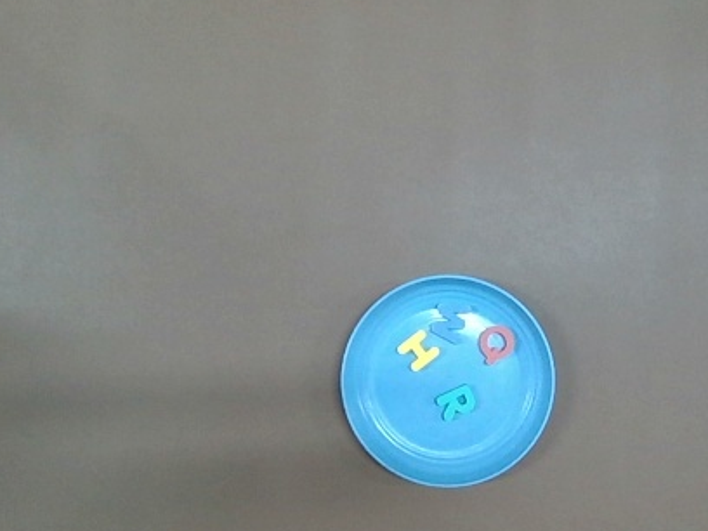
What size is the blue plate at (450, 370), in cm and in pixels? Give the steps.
Physical size: about 19.7 cm
Edges: (342, 381), (554, 381)
Size in the image = 554 - 342 = 212 px
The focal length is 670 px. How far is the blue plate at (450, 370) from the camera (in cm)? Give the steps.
Depth = focal length * physical size / size in the image = 670 * 19.7 / 212 = 62.3 cm
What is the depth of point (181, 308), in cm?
64.3
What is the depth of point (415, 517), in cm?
64.9
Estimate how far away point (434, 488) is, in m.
0.648
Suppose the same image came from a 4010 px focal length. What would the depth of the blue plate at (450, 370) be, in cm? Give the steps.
Depth = focal length * physical size / size in the image = 4010 * 19.7 / 212 = 372.6 cm
